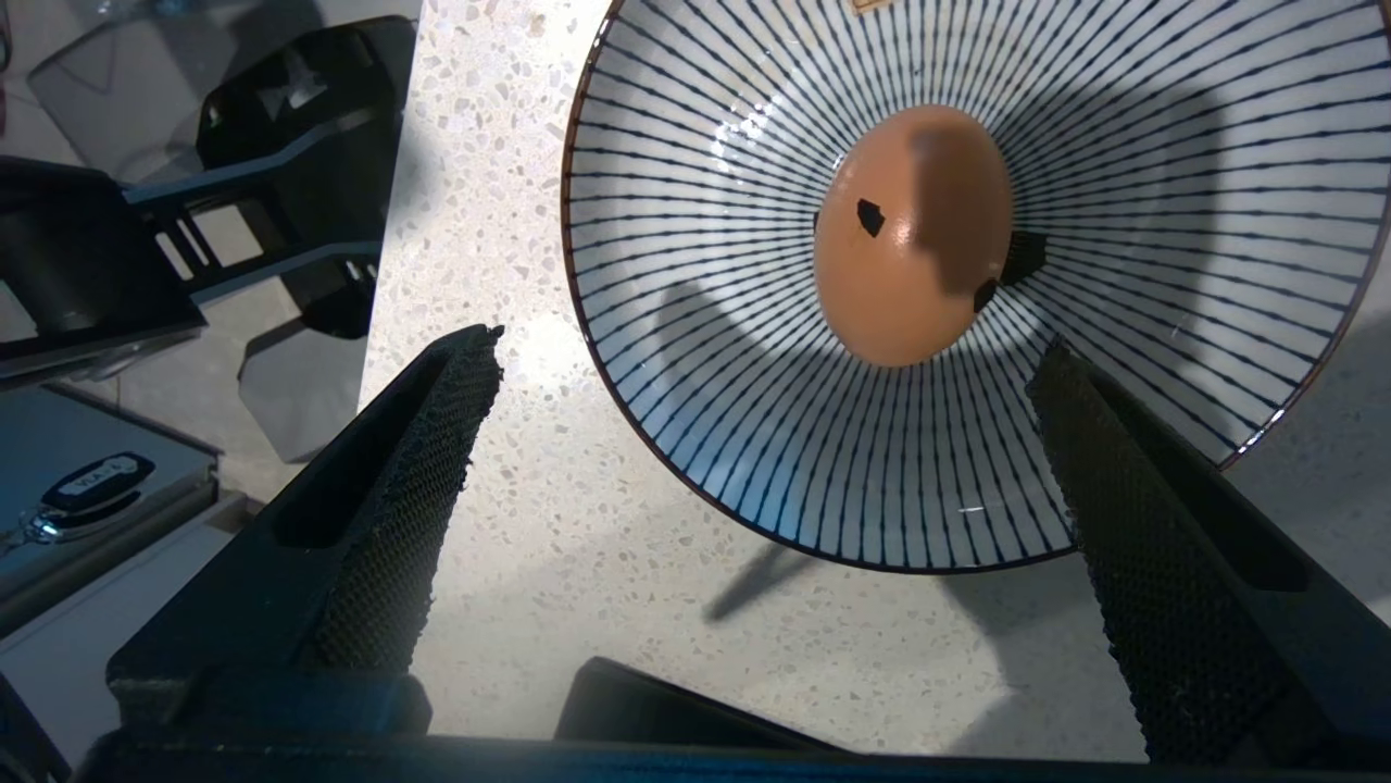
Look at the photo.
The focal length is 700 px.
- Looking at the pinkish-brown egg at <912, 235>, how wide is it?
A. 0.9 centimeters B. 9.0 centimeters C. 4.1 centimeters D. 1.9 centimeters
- C.
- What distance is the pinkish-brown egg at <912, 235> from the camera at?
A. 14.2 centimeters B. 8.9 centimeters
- A.
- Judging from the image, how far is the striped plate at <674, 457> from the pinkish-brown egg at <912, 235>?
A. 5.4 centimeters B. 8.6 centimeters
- B.
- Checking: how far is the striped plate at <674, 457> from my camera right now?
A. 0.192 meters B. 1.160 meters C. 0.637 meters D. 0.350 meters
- A.
